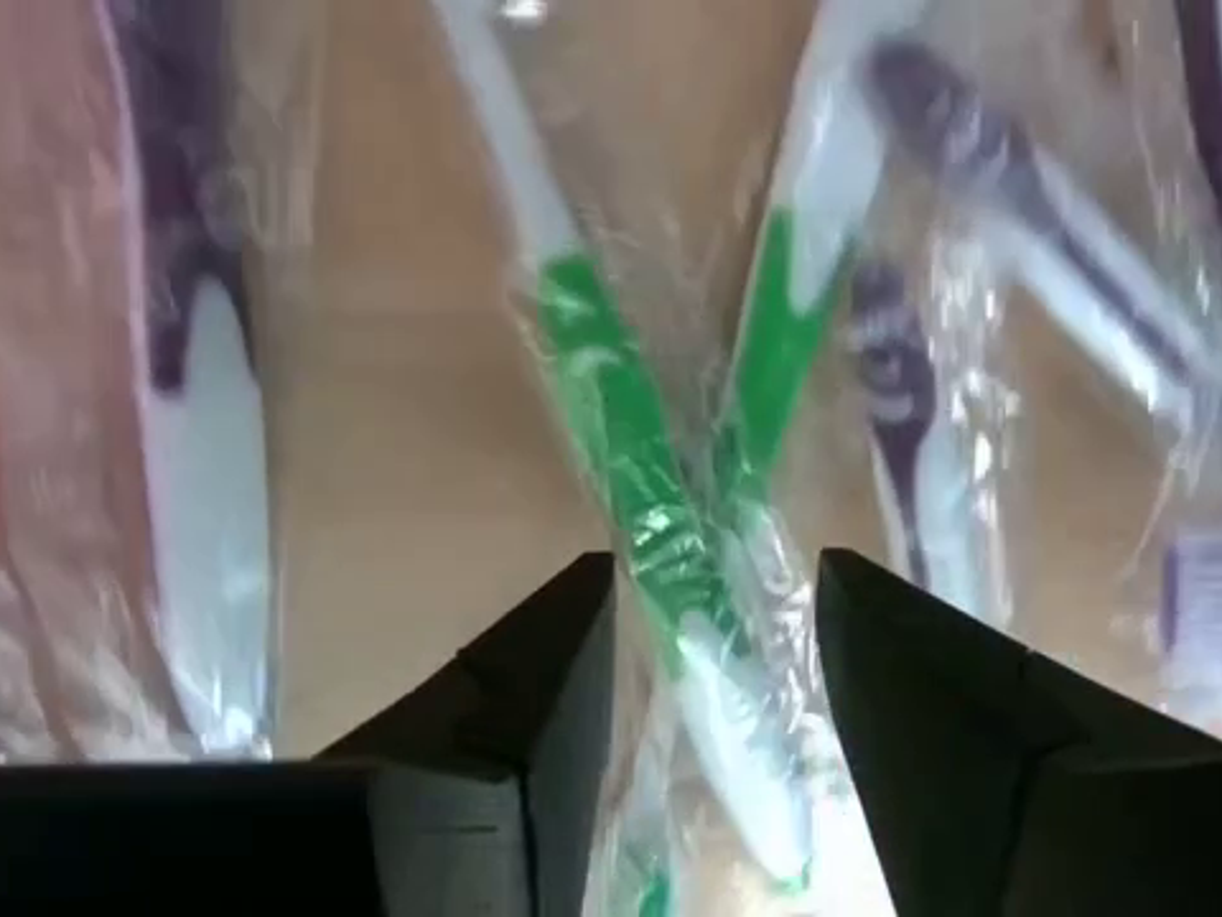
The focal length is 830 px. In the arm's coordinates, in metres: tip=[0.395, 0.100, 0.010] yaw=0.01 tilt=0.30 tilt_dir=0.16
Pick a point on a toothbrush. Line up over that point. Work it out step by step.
Toothbrush: at (604, 390)
Spot straight below the gripper: (693, 550)
Error right in the picture ≈ -0.013 m
Error up in the picture ≈ 0.024 m
Picture right, in the arm's axes = (cos(yaw), sin(yaw)) = (cos(0.01), sin(0.01)) = (1.000, 0.010)
Picture up, in the arm's axes = (-sin(yaw), cos(yaw)) = (-0.010, 1.000)
Move = error right × picture right + error up × picture up = -0.013 × (1.000, 0.010) + 0.024 × (-0.010, 1.000) = (-0.013, 0.024) m
Target = tip + move = (0.395, 0.100) + (-0.013, 0.024) = (0.382, 0.124) m
Distance to move = √((-0.013)² + 0.024²) = 0.027 m
Lined up to begin with (within 0.02 m)? 0.027 ≥ 0.02, so no
